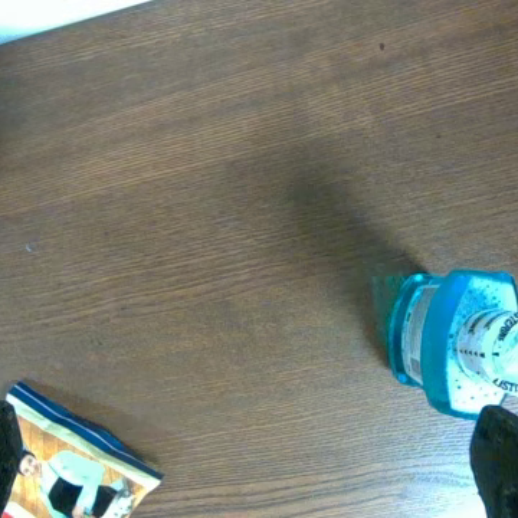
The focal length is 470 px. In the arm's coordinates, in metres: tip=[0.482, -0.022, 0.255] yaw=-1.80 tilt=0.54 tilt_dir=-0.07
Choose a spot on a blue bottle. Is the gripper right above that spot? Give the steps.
Blue bottle: at (479, 351)
Where the gripper would land: (278, 341)
Offset right in the image ≈ 0.083 m
Offset up in the image ≈ 0.009 m, after correcting for the viewing angle (in raw pixels, the point is below the landing spot)
Image right, in the arm's axes = (cos(yaw), sin(yaw)) = (cos(-1.80), sin(-1.80)) = (-0.227, -0.974)
Image up, in the arm's axes = (-sin(yaw), cos(yaw)) = (0.974, -0.227)
Move = offset right * image right + offset up * image up = 0.083 * (-0.227, -0.974) + 0.009 * (0.974, -0.227) = (-0.010, -0.083) m
Goal = tip + move = (0.482, -0.022) + (-0.010, -0.083) = (0.472, -0.105) m
Length of the move = sqrt((-0.010)^2 + (-0.083)^2) = 0.084 m
Lined up (within 0.02 m)? 0.084 >= 0.02, so no
